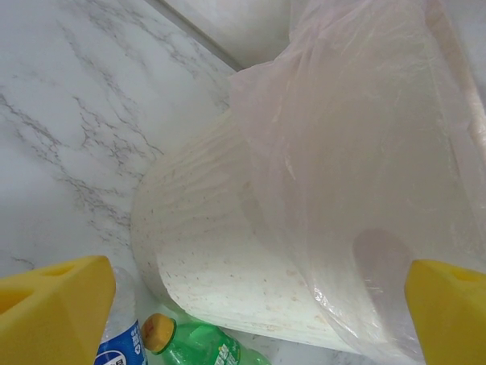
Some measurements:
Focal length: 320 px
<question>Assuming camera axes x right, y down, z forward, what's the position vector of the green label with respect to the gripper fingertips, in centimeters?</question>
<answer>(-2.8, 14.4, 20.8)</answer>
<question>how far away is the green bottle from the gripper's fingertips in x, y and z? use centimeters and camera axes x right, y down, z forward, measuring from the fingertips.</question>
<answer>(-6.0, 13.1, 20.0)</answer>
